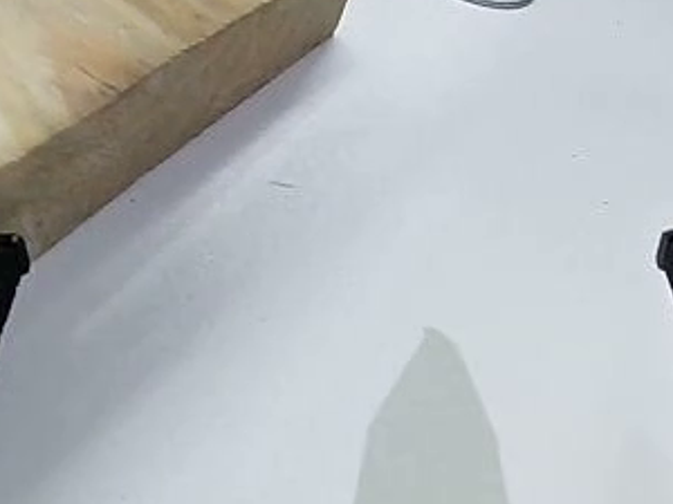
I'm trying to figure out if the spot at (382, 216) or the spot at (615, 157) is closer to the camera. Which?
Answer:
spot at (382, 216)
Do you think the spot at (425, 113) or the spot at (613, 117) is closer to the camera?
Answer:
spot at (425, 113)
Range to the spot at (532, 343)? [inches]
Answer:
5.3
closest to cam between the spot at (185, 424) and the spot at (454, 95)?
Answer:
spot at (185, 424)
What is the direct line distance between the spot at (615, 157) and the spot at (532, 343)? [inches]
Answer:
3.0
